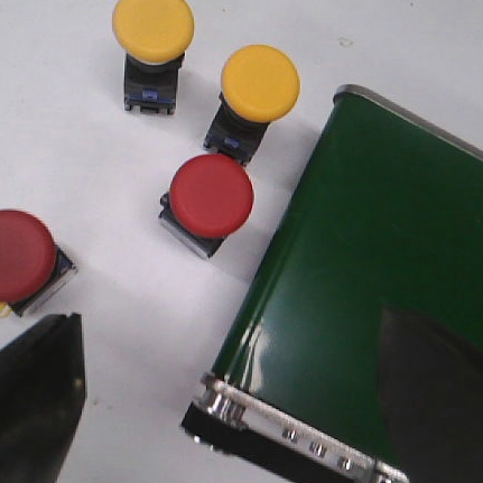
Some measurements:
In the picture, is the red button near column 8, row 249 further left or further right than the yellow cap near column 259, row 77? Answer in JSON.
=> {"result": "left"}
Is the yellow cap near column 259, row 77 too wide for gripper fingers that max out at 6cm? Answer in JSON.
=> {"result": false}
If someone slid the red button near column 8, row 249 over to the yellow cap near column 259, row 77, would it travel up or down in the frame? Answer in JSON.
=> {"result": "up"}
